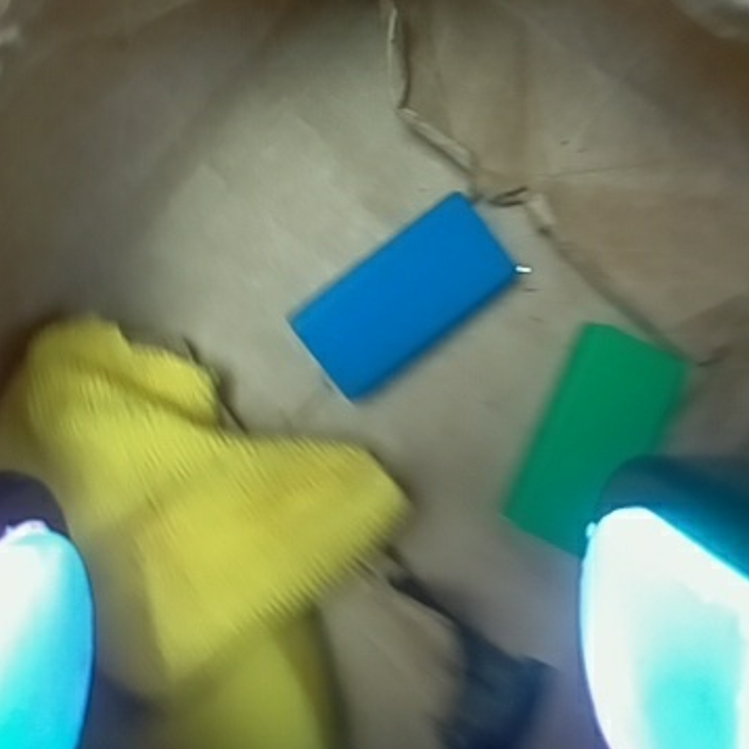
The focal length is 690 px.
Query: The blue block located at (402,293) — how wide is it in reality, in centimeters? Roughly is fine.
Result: 3 centimeters
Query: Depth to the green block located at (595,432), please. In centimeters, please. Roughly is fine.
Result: 18 centimeters
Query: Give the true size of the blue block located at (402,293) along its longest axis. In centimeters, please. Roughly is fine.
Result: 6 centimeters
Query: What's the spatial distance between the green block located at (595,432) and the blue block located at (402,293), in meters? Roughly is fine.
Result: 0.06 meters
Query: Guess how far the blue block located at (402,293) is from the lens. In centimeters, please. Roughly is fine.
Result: 19 centimeters
